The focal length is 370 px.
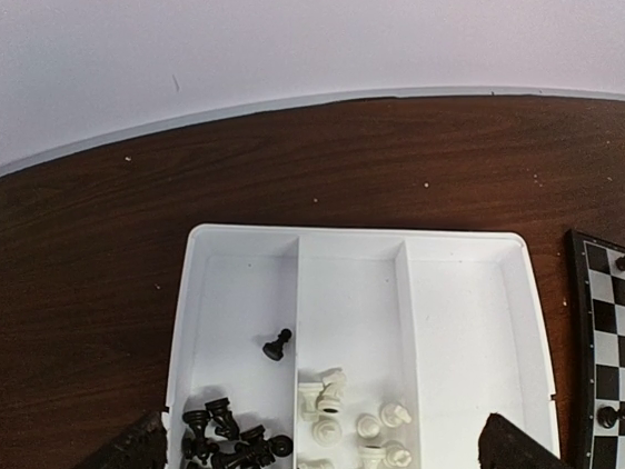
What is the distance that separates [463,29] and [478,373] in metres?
0.388

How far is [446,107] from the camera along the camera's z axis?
0.422m

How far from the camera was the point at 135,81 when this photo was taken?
357mm

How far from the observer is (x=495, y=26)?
0.387m

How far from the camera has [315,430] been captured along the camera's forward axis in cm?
23.0

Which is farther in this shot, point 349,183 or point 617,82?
point 617,82

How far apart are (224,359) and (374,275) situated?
0.442 ft

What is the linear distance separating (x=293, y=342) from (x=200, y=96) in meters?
0.295

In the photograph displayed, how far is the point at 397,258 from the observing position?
0.294m

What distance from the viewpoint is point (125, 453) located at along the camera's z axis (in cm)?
6.9

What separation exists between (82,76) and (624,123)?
776 millimetres

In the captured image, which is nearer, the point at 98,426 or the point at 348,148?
the point at 98,426

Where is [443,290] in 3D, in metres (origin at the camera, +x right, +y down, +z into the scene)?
(0.108, 0.046, 0.294)

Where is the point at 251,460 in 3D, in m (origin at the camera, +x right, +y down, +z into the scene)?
(-0.040, 0.147, 0.211)

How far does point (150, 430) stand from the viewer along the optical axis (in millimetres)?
84

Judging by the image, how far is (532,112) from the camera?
43.4cm

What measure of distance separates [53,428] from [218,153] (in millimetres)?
298

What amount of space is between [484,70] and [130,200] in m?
0.471

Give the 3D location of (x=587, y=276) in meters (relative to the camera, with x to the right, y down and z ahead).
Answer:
(0.263, 0.038, 0.290)

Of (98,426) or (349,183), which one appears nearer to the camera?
(98,426)

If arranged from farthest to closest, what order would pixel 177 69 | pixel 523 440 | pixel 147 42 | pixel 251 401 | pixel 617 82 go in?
pixel 617 82 → pixel 177 69 → pixel 147 42 → pixel 251 401 → pixel 523 440

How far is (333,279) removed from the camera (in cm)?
29.5

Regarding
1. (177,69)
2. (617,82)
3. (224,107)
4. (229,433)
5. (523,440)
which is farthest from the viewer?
(617,82)
